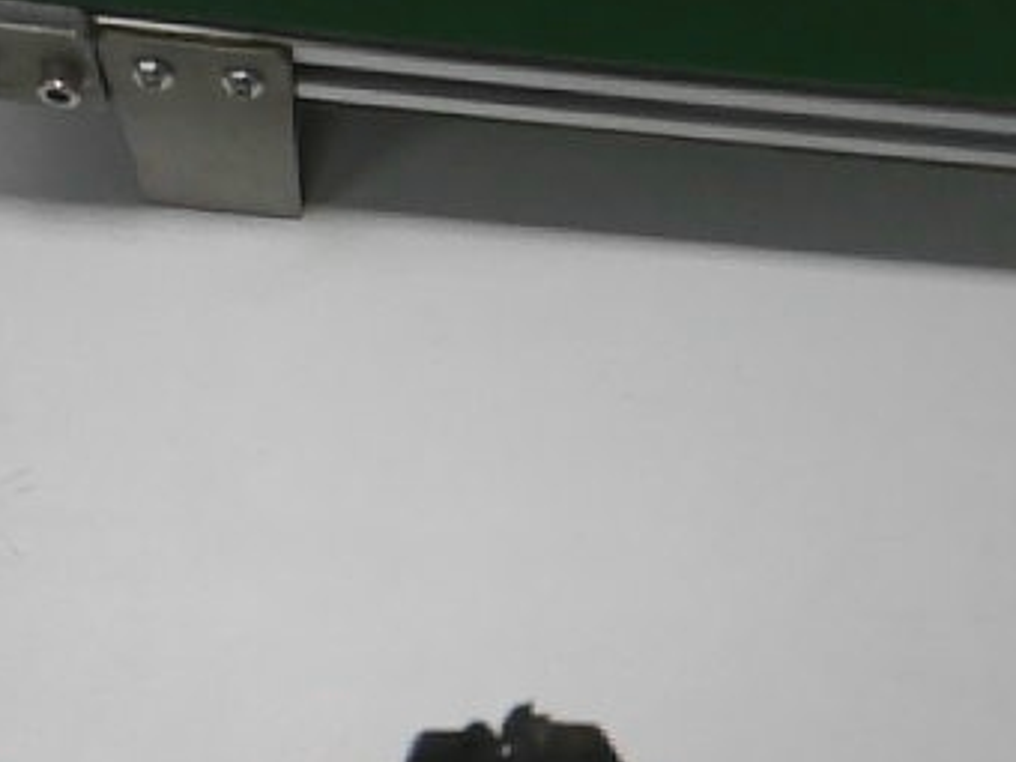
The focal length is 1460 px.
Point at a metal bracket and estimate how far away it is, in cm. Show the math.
Position in the image: (207, 100)
Edges: (115, 110), (293, 127)
Apparent size = √((293 − 115)² + (127 − 110)²) = 179 px
Real size ≈ 3.3 cm
Distance = focal length × real size / apparent size = 1460 × 3.3 / 179 = 26.9 cm
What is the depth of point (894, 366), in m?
0.329
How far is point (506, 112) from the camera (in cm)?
27.2
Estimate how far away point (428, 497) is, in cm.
31.1
